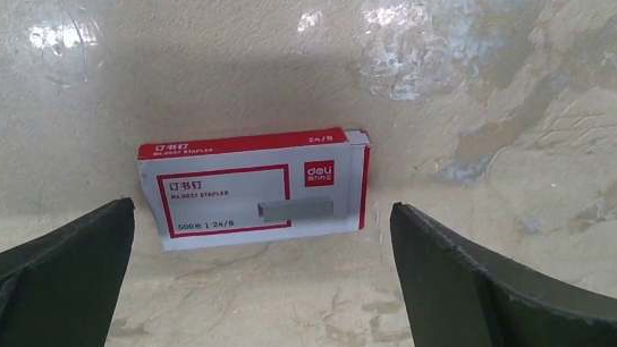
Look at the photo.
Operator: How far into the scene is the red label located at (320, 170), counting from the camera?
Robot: 14.7cm
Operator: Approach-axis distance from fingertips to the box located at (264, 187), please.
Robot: 0.6cm
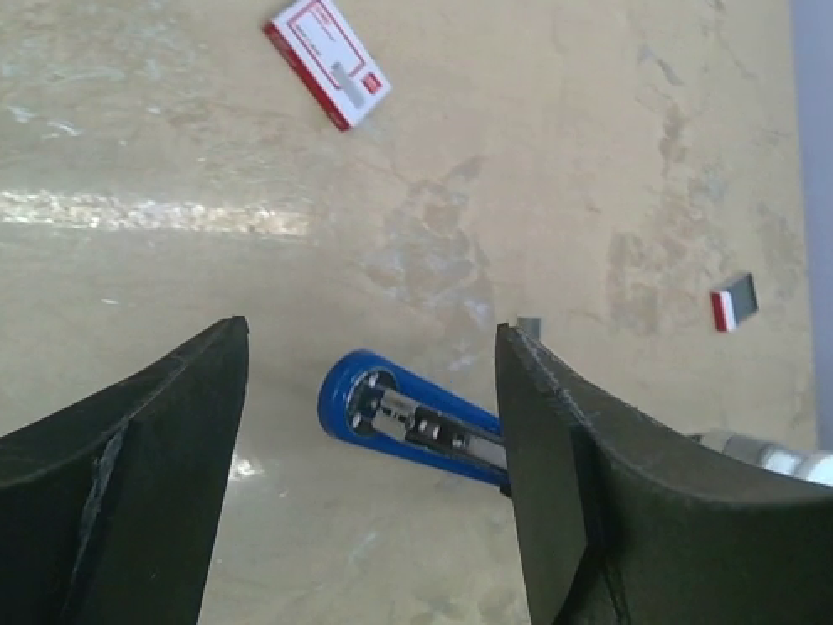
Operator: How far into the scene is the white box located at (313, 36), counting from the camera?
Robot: 33.9cm
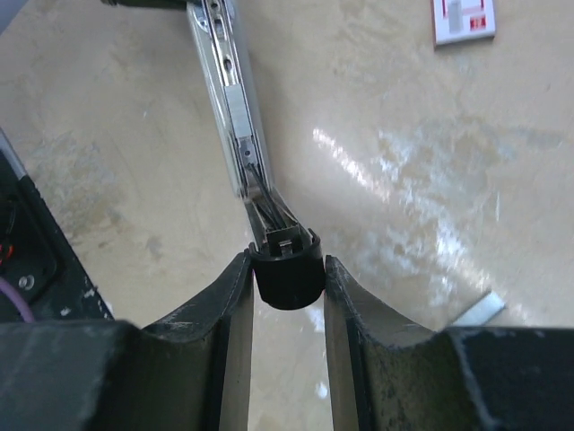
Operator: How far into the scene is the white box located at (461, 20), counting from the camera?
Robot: 24.9cm
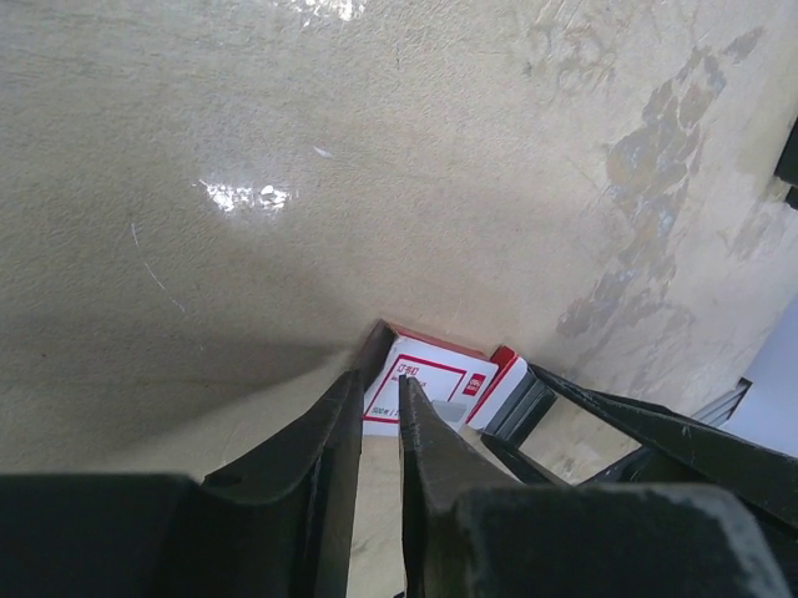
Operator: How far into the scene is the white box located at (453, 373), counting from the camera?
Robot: 18.6cm
